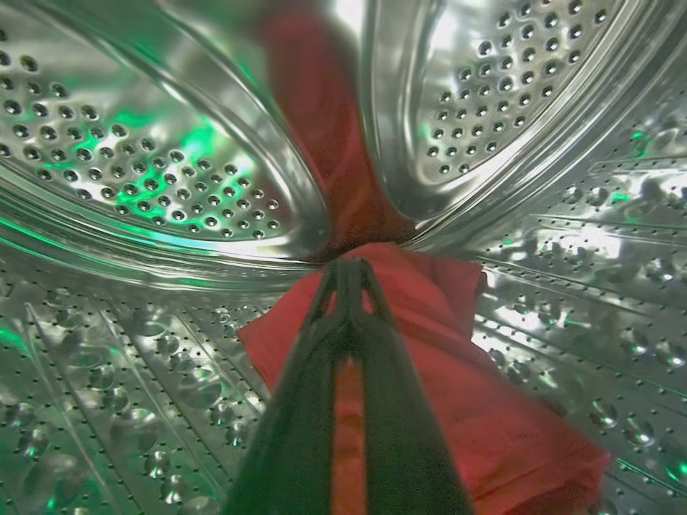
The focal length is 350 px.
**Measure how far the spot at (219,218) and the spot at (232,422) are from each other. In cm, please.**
14.7 cm

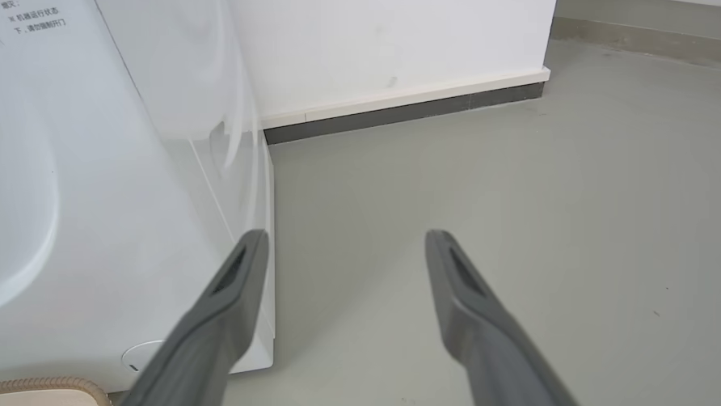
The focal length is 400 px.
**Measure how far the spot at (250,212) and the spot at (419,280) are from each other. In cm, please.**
29.0 cm

